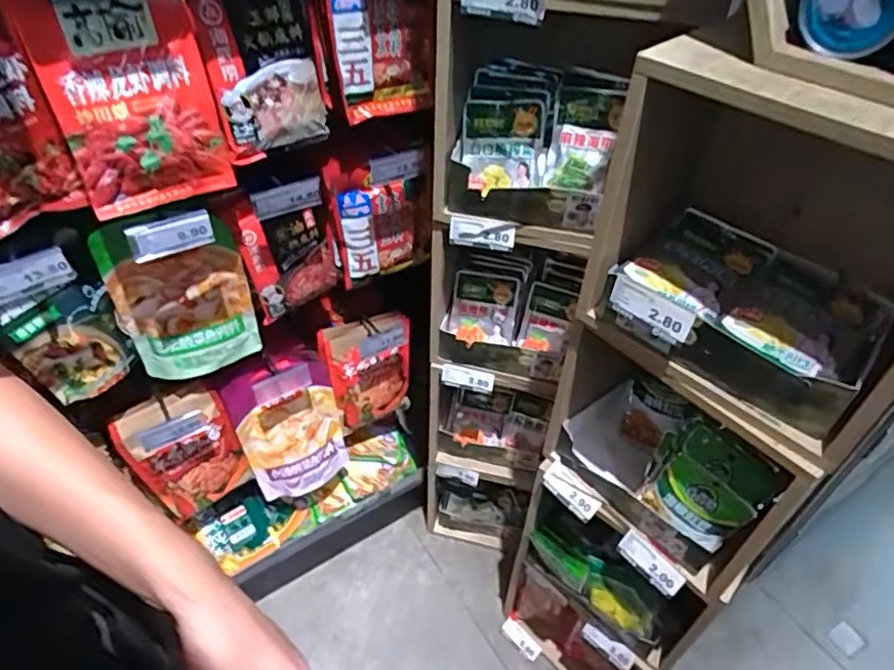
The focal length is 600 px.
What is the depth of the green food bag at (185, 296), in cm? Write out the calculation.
Endpoints: (150, 213), (210, 373)
Actual span: about 25.8 cm
Span in pixels = sqrt((210 - 150)^2 + (373 - 213)^2) = 171 px
Distance = focal length * actual span / span in pixels = 600 * 25.8 / 171 = 90.5 cm
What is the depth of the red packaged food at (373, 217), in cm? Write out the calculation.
Endpoints: (351, 161), (351, 287)
Actual span: about 21.4 cm
Span in pixels = 287 - 161 = 126 px
Distance = focal length * actual span / span in pixels = 600 * 21.4 / 126 = 101.9 cm
